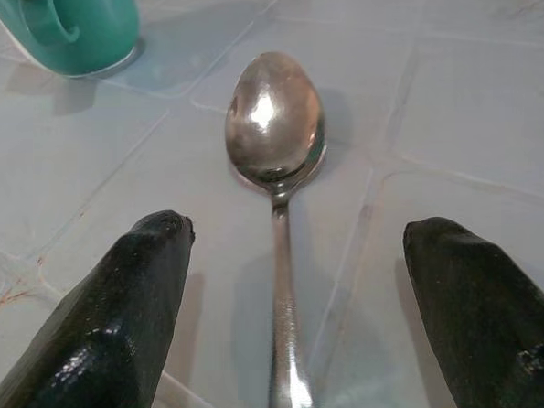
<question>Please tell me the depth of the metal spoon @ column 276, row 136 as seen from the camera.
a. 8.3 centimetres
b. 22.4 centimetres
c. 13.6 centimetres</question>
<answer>c</answer>
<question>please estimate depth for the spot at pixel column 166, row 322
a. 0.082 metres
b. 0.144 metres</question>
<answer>a</answer>
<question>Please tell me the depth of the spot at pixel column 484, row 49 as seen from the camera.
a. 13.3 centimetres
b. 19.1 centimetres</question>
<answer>b</answer>
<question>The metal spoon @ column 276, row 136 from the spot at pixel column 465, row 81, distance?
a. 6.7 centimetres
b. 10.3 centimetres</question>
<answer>b</answer>
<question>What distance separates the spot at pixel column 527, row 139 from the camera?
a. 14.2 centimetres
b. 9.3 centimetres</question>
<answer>a</answer>
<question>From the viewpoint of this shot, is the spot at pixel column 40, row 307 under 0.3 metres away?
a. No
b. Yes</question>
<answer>b</answer>
